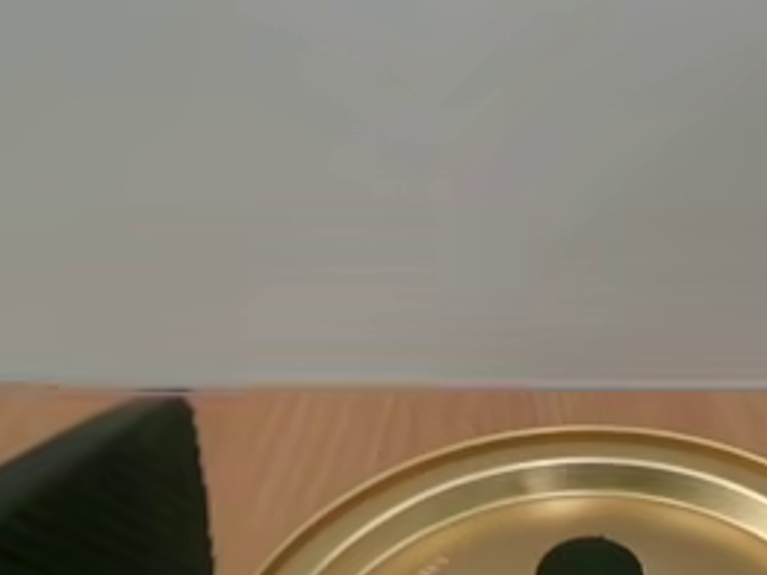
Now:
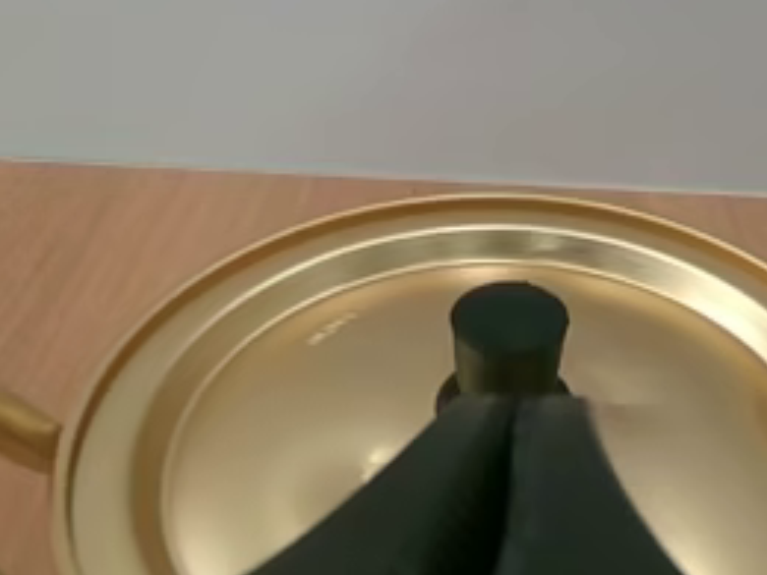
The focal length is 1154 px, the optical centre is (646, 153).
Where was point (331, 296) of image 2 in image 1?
[422, 538]
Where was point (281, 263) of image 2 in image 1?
[376, 509]
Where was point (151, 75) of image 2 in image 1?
[245, 301]
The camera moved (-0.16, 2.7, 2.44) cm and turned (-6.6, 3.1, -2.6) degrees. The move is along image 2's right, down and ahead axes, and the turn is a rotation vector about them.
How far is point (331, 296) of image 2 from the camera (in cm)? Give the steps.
Match in image 1: (422, 538)
Lens distortion: small
With the camera's turn undone = (422, 538) rotated by (6.6, -3.1, 2.6) degrees = (350, 387)
Shift in y = 387 − 296 = 91 px
Pixels from centre = 387 − 153 = 234 px
Depth = (focal length × move down − pixels from centre × move ahead) ÷ shift = (1154 × 2.7 − 234 × 2.44) ÷ 91 = (3115.8 − 570.96) ÷ 91 = 2544.84 ÷ 91 = 28.0 cm
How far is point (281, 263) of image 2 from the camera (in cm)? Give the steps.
Match in image 1: (376, 509)
Lens distortion: small
With the camera's turn undone = (376, 509) rotated by (6.6, -3.1, 2.6) degrees = (305, 358)
Shift in y = 358 − 263 = 95 px
Pixels from centre = 358 − 153 = 205 px
Depth = (focal length × move down − pixels from centre × move ahead) ÷ shift = (1154 × 2.7 − 205 × 2.44) ÷ 95 = (3115.8 − 500.2) ÷ 95 = 2615.6 ÷ 95 = 27.5 cm
